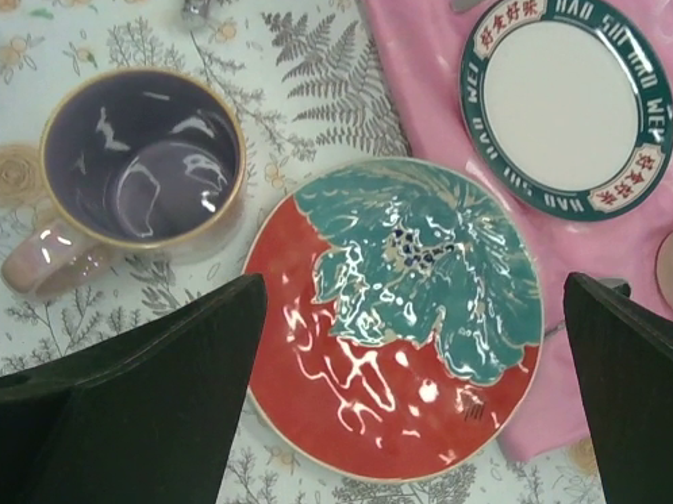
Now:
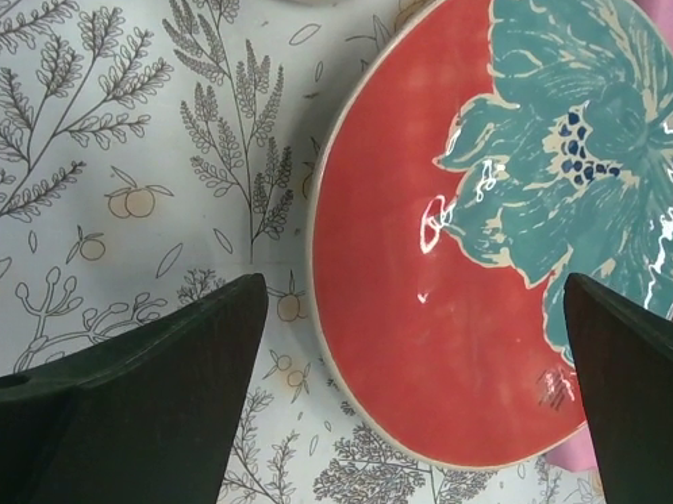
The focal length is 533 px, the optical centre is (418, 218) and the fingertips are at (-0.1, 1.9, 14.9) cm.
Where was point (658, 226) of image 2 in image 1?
[503, 265]
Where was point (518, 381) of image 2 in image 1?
[439, 410]
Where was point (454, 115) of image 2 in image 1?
[312, 272]
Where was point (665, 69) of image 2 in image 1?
[442, 175]
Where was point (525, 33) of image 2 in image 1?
[332, 208]
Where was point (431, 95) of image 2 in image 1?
[289, 269]
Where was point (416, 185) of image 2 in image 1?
[306, 320]
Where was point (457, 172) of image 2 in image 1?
[331, 300]
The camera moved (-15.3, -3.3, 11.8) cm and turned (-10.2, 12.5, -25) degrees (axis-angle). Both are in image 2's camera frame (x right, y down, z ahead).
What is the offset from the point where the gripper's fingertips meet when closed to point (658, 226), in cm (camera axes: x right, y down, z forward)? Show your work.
Match in image 1: (503, 265)
Lens distortion: small
Without the rotation = (503, 265) rotated by (10.2, -12.5, 25) degrees = (382, 179)
Shift in x = 382 − 658 = -276 px
Pixels from centre = 382 − 418 = -36 px
Depth = (focal length × move right − pixels from centre × move ahead) / shift = (533 × (-15.3) − (-36) × 11.8) / (-276) = (-8154.9 − (-424.8)) / (-276) = -7730.1 / (-276) = 28.0 cm
Right of the camera = (x − centre x) × depth / focal length = (658 − 418) × 28.0 / 533 = 12.6 cm
Down from the camera = (y − centre y) × depth / focal length = (226 − 218) × 28.0 / 533 = 0.4 cm
From the fingertips = (right, down, depth) − fingertips = (12.6, 0.4, 28.0) − (-0.1, 1.9, 14.9) = (12.7, -1.5, 13.1) cm
Between the fingers? no
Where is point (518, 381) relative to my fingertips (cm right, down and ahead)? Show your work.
Match in image 1: (439, 410)
Lens distortion: small
Without the rotation = (439, 410) rotated by (10.2, -12.5, 25) degrees = (264, 281)
Shift in x = 264 − 518 = -254 px
Pixels from centre = 264 − 418 = -154 px
Depth = (focal length × move right − pixels from centre × move ahead) / shift = (533 × (-15.3) − (-154) × 11.8) / (-254) = (-8154.9 − (-1817.2)) / (-254) = -6337.7 / (-254) = 25.0 cm
Right of the camera = (x − centre x) × depth / focal length = (518 − 418) × 25.0 / 533 = 4.7 cm
Down from the camera = (y − centre y) × depth / focal length = (381 − 218) × 25.0 / 533 = 7.6 cm
From the fingertips = (right, down, depth) − fingertips = (4.7, 7.6, 25.0) − (-0.1, 1.9, 14.9) = (4.8, 5.7, 10.1) cm
Between the fingers? no
